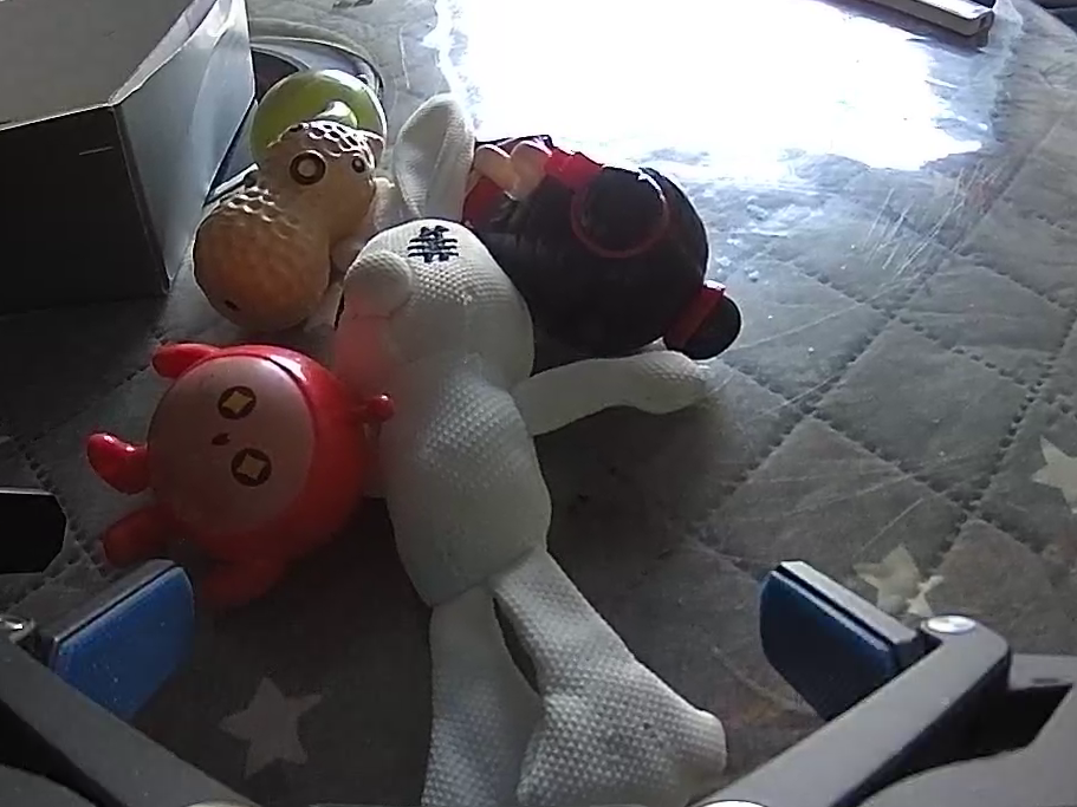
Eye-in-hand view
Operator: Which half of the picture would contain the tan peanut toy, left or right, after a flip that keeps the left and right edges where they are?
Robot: Left.
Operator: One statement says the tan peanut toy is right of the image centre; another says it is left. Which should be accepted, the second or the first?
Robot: The second.
